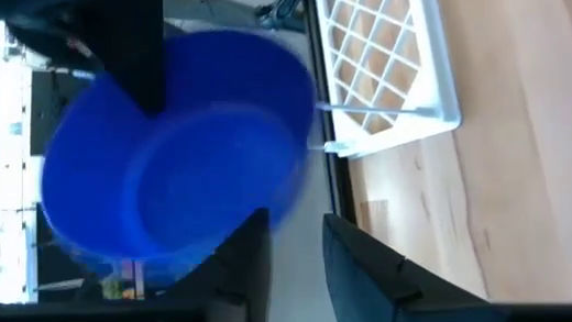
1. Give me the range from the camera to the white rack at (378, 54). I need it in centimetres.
approx. 33.2 centimetres
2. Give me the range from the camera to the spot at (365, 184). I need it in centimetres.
approx. 36.7 centimetres
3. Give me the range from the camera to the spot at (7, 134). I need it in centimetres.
approx. 347.2 centimetres
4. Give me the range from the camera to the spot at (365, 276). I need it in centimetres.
approx. 7.2 centimetres
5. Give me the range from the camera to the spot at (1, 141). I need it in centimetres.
approx. 344.2 centimetres
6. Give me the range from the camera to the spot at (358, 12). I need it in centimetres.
approx. 35.3 centimetres
